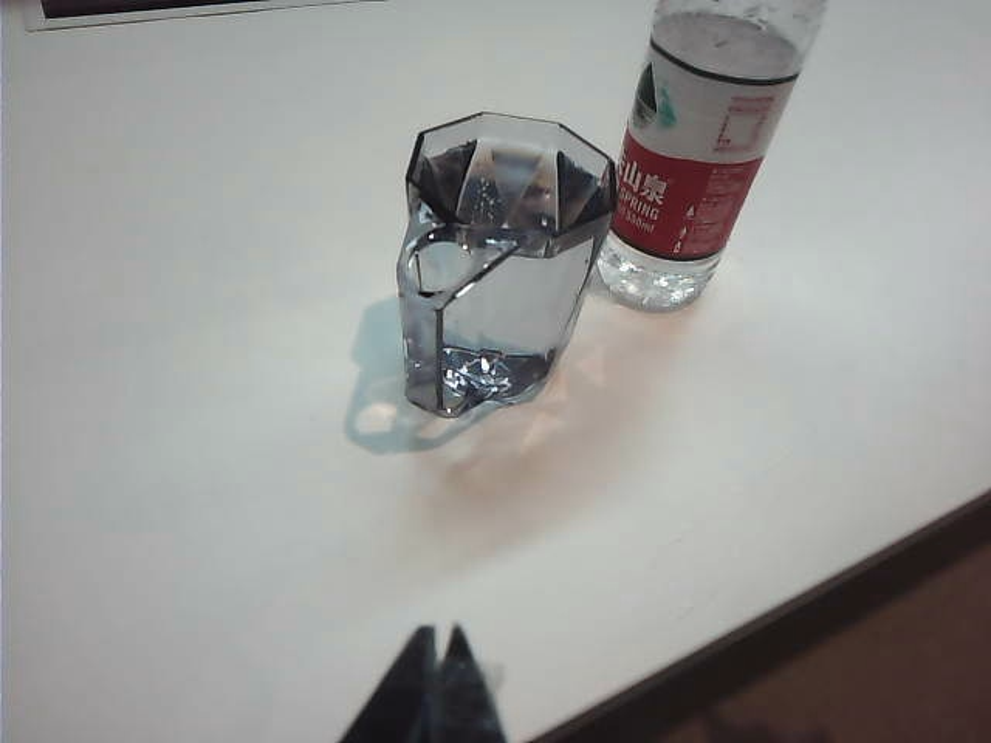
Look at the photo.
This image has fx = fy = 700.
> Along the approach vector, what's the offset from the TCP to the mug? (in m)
Around 0.17 metres.
